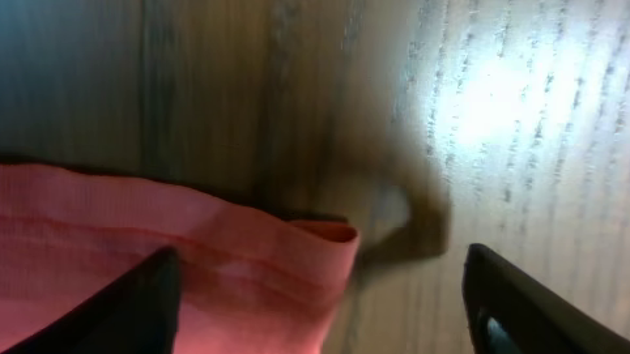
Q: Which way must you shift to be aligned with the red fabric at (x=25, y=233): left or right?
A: left
